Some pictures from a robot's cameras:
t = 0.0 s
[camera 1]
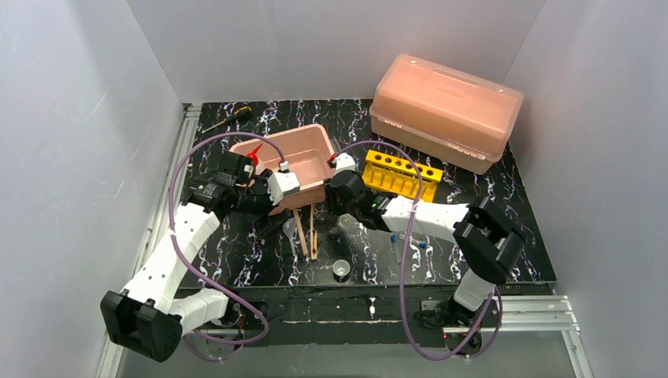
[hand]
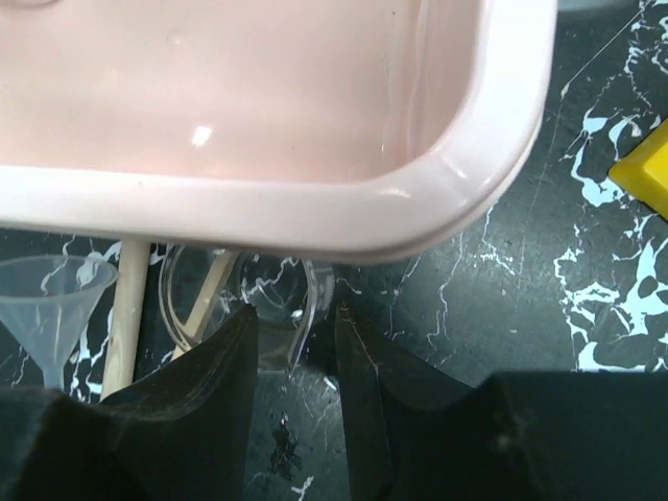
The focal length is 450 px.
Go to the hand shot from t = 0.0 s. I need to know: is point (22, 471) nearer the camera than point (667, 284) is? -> yes
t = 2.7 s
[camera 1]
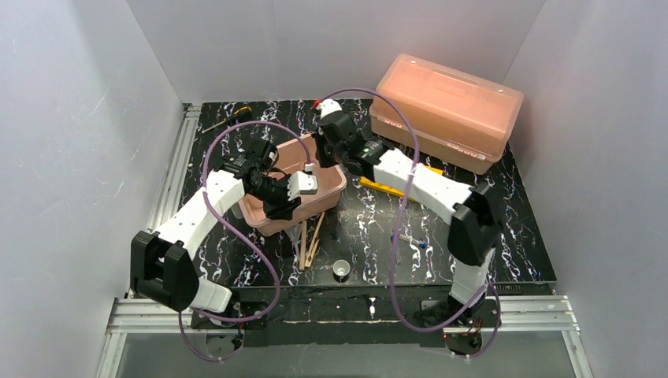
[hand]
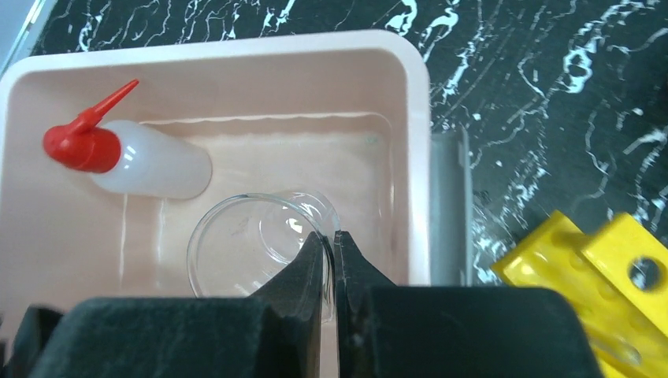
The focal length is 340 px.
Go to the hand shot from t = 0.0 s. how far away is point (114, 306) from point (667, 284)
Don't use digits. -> twenty-six centimetres
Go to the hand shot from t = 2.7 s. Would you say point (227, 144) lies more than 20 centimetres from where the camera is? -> yes
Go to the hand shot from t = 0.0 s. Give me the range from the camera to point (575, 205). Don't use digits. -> twenty-one centimetres
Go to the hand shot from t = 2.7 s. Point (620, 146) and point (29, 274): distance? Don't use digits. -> forty-eight centimetres
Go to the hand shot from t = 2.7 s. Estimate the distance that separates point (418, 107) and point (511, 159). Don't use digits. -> eighteen centimetres
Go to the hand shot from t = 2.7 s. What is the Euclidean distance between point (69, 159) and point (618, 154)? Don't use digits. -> forty-two centimetres
